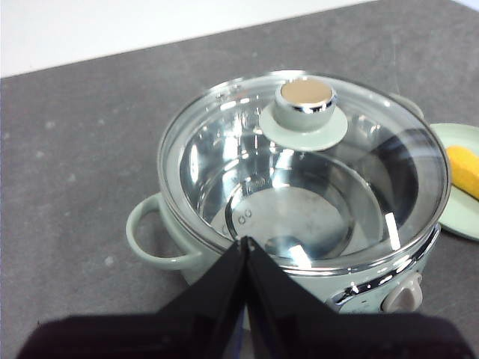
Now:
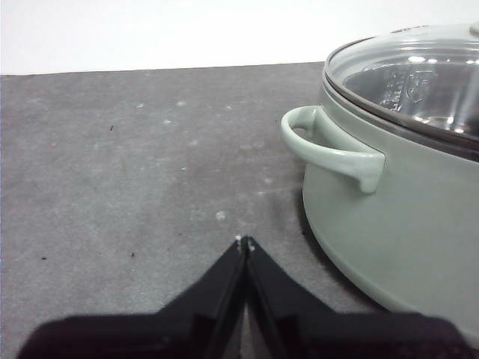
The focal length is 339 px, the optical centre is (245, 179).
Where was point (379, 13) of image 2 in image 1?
out of view
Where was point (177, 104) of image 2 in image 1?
[46, 126]
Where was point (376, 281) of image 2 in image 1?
hidden
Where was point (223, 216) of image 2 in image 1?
[111, 261]
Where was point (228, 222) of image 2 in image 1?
[117, 266]
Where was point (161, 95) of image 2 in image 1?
[26, 116]
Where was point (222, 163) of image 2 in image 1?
[104, 198]
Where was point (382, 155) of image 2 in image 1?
[199, 254]
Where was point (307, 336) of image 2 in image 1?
on the gripper
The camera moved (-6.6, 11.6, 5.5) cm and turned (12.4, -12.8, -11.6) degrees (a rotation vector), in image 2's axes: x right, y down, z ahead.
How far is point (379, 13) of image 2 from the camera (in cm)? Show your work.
Match in image 1: out of view, so can't triangulate
Estimated depth: about 71.1 cm
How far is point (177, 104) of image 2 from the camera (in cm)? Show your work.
Match in image 1: (46, 126)
Lens distortion: small
Without the rotation = (46, 126) rotated by (-12.4, 12.8, 11.6) degrees = (146, 174)
Shift in y = 174 - 104 = 70 px
Pixels from centre = 174 - 179 = -5 px
Depth = (focal length * move down - pixels from centre * move ahead) / shift = (339 * 11.6 - (-5) * 5.5) / 70 = (3932.4 - (-27.5)) / 70 = 3959.9 / 70 = 56.6 cm
